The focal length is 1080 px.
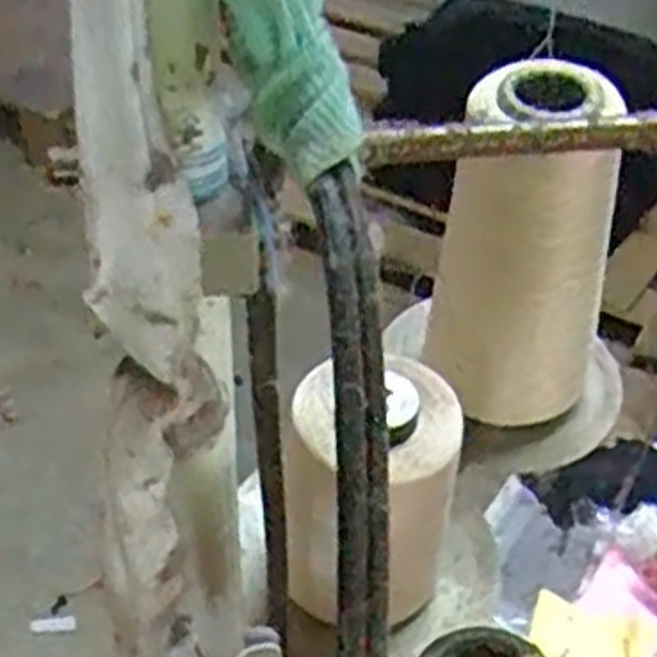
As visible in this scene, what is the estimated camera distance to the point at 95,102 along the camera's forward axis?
192mm

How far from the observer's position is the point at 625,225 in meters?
2.070

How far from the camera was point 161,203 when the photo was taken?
0.208m

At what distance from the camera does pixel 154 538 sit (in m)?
0.250

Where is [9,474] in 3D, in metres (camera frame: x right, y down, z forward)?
(-0.535, 0.245, 1.793)

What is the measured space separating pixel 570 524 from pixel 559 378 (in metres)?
0.337

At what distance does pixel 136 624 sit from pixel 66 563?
4.868 ft

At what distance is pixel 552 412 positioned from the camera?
53.2 centimetres

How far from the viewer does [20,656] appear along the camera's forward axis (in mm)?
1563

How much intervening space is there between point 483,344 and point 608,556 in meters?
0.354

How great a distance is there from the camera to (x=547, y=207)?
1.460ft

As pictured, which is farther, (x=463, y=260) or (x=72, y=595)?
(x=72, y=595)

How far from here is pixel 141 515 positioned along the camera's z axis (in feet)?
0.805

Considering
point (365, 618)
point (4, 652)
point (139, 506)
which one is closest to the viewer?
point (365, 618)

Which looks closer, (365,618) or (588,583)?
(365,618)

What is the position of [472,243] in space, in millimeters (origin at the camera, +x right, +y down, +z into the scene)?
(63, -37, 481)

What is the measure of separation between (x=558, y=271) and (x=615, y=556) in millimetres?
389

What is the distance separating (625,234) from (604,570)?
4.529ft

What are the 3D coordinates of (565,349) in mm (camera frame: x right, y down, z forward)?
(109, 10, 502)

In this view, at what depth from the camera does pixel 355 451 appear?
0.527 feet

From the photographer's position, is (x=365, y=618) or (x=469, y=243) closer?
(x=365, y=618)

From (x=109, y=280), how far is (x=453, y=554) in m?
0.302

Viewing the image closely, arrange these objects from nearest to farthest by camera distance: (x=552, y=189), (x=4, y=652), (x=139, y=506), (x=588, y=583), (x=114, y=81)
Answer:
(x=114, y=81) → (x=139, y=506) → (x=552, y=189) → (x=588, y=583) → (x=4, y=652)
